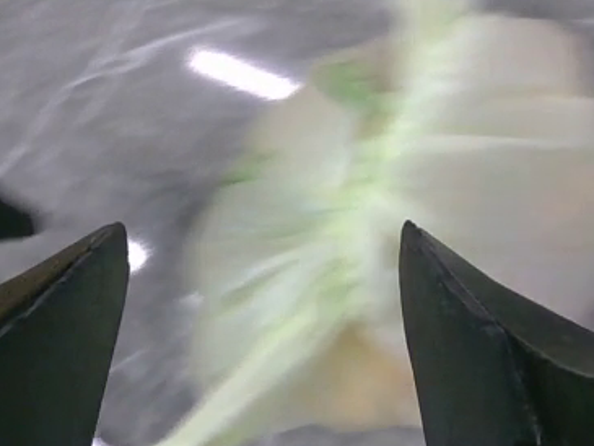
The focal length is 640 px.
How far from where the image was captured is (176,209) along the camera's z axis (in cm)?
46.0

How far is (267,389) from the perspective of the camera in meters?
0.30

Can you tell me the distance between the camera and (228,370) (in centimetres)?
30.1

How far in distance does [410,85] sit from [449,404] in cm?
21.4

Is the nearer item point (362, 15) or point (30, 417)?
point (30, 417)

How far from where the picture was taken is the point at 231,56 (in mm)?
452

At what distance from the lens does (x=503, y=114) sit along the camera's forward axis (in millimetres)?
284

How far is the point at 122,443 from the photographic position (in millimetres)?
465

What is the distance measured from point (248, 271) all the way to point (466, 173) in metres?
0.11

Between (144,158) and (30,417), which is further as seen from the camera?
(144,158)

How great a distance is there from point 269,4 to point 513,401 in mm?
412

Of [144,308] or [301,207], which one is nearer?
[301,207]

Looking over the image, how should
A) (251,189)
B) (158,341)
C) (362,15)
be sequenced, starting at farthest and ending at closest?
(158,341) > (362,15) > (251,189)

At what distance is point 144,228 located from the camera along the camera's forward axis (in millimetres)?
466

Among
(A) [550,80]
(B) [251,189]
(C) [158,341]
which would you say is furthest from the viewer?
(C) [158,341]

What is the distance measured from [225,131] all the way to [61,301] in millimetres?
354

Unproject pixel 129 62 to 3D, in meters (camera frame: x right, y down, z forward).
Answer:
(-0.128, -0.122, 0.474)

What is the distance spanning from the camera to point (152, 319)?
0.46 metres

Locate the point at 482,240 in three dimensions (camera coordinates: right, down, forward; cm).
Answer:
(8.4, 0.7, 29.3)

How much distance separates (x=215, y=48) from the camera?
1.494 ft

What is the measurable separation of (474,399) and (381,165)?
0.684 feet

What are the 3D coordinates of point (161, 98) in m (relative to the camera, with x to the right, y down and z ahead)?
(-0.100, -0.092, 0.466)

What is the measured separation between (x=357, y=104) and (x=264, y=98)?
0.473ft
